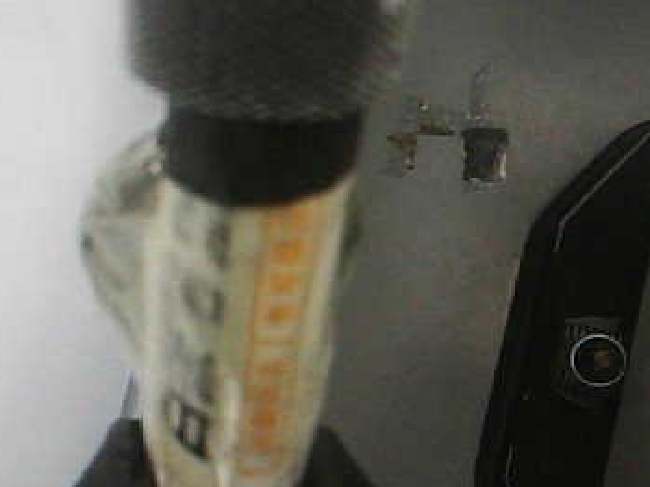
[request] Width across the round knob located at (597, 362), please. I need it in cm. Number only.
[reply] 4.8
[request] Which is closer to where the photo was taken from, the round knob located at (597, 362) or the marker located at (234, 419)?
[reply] marker
